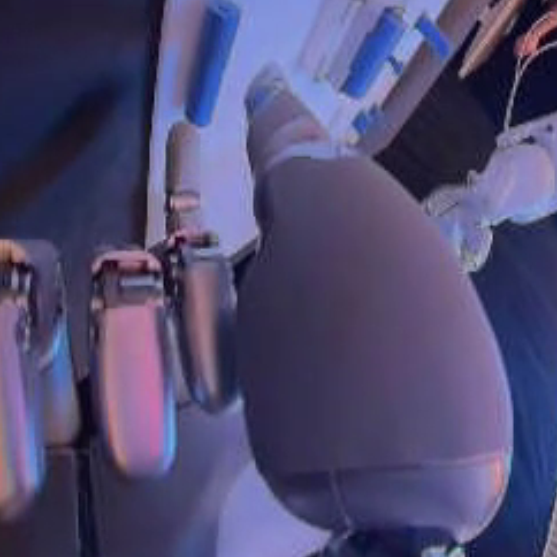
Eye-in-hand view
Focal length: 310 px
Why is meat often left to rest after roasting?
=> Resting helps the meat keep its juices when it is cut.
For my depth test, please say which of the point at 93,208 and the peg near 212,58 is the farther object.
=> the point at 93,208
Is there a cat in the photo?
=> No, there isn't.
Assess if the point at 97,5 is at a larger distance from the camera than the point at 86,196.
=> no
Depth reading at the point at 263,19?
=> roughly 13.0 centimeters
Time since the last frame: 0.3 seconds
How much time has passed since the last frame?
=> It has been 0.3 seconds since the last frame.
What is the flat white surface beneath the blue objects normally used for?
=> Placing things on
Report the depth value at the point at 74,10.
=> roughly 6.7 centimeters
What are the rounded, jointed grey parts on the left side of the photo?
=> Robot fingers
